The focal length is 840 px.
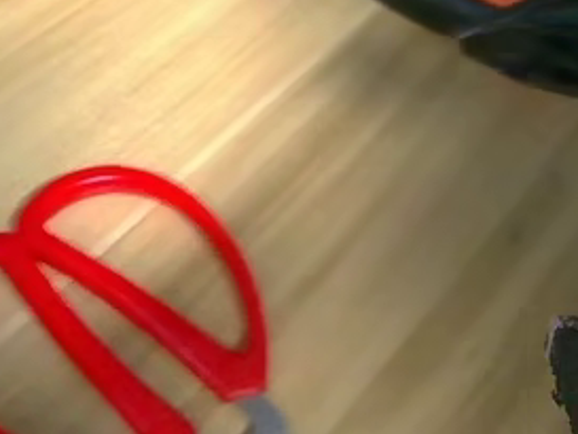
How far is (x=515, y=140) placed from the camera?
292mm

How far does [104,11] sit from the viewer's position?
29.2cm

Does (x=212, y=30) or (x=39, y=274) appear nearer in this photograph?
(x=39, y=274)

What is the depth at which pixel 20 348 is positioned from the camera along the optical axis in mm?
221

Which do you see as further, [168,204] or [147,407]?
[168,204]

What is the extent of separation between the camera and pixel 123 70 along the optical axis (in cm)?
27.9

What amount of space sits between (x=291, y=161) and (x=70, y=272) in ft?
0.269

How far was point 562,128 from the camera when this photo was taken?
299mm

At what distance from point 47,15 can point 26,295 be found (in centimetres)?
11.3

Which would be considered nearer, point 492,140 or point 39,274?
point 39,274

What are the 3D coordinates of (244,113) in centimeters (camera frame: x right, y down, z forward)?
(-1.6, -3.4, 27.8)

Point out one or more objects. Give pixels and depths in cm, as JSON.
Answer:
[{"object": "scissors", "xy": [115, 324], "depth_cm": 22.9}]

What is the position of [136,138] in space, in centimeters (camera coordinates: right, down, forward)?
(-4.9, -2.5, 26.5)

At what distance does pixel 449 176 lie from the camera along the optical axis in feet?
0.917

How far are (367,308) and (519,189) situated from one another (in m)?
0.070

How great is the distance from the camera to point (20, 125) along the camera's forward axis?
260 millimetres

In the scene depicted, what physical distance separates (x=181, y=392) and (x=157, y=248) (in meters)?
0.045

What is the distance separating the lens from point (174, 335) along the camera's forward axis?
22.3cm
